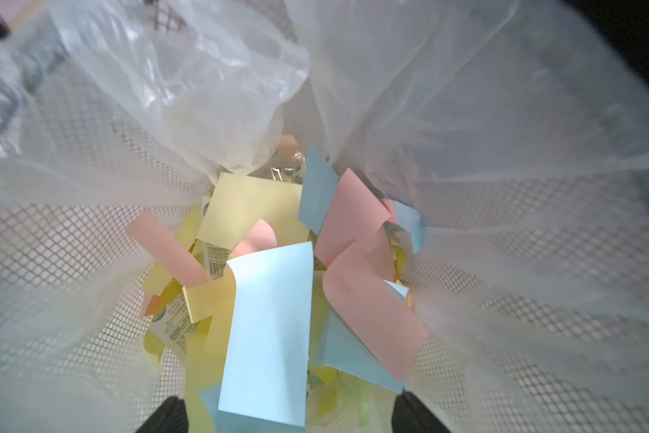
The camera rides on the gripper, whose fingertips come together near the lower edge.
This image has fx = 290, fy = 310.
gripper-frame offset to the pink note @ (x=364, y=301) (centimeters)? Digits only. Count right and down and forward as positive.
[+4.9, +2.8, +9.2]
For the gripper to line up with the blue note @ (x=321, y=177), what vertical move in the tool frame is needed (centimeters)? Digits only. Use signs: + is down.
-3.8
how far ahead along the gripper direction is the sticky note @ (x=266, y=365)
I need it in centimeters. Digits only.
3.7
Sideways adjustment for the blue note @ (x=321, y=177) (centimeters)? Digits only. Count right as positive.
+2.1
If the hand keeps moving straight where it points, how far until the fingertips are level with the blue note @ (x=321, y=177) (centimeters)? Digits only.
13.0
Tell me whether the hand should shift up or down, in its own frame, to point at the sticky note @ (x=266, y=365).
down
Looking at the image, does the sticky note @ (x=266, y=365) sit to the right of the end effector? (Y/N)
N
